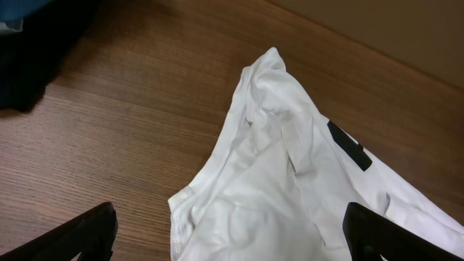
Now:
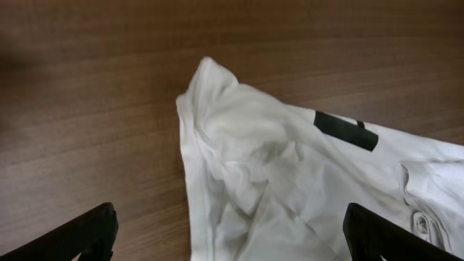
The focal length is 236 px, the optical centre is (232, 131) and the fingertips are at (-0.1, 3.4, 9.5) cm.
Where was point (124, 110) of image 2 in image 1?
[211, 59]
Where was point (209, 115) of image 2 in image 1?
[263, 75]
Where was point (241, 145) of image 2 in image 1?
[274, 101]
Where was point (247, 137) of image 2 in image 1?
[279, 100]
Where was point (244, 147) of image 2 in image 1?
[276, 104]
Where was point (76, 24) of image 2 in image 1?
[210, 10]
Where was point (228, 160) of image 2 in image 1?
[261, 108]
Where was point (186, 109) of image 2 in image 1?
[248, 72]
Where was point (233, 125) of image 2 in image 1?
[274, 90]
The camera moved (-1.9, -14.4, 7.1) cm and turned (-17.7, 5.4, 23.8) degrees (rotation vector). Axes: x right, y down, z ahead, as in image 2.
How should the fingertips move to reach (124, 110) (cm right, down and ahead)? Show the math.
In image 1: (211, 59)
Lens distortion: small
With the camera's turn undone = (211, 59) rotated by (17.7, -5.4, -23.8) degrees = (135, -9)
Parallax in y = -9 − 110 = -119 px
Pixels from centre = -9 − 131 = -140 px
Depth = (focal length × move down − pixels from centre × move ahead) / parallax = (236 × (-14.4) − (-140) × 7.1) / (-119) = (-3398.4 − (-994)) / (-119) = -2404.4 / (-119) = 20.2 cm
Right of the camera = (x − centre x) × depth / focal length = (124 − 232) × 20.2 / 236 = -9.2 cm
Down from the camera = (y − centre y) × depth / focal length = (110 − 131) × 20.2 / 236 = -1.8 cm
From the fingertips = (right, down, depth) − fingertips = (-9.2, -1.8, 20.2) − (-0.1, 3.4, 9.5) = (-9.1, -5.2, 10.7) cm
If I closed now, would that point be between the fingertips? no
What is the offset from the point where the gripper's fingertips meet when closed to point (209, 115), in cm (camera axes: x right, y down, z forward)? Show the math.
In image 1: (263, 75)
Lens distortion: small
With the camera's turn undone = (263, 75) rotated by (17.7, -5.4, -23.8) degrees = (199, -13)
Parallax in y = -13 − 115 = -128 px
Pixels from centre = -13 − 131 = -144 px
Depth = (focal length × move down − pixels from centre × move ahead) / parallax = (236 × (-14.4) − (-144) × 7.1) / (-128) = (-3398.4 − (-1022.4)) / (-128) = -2376 / (-128) = 18.6 cm
Right of the camera = (x − centre x) × depth / focal length = (209 − 232) × 18.6 / 236 = -1.8 cm
Down from the camera = (y − centre y) × depth / focal length = (115 − 131) × 18.6 / 236 = -1.3 cm
From the fingertips = (right, down, depth) − fingertips = (-1.8, -1.3, 18.6) − (-0.1, 3.4, 9.5) = (-1.7, -4.7, 9.1) cm
If I closed now, would that point be between the fingertips? no
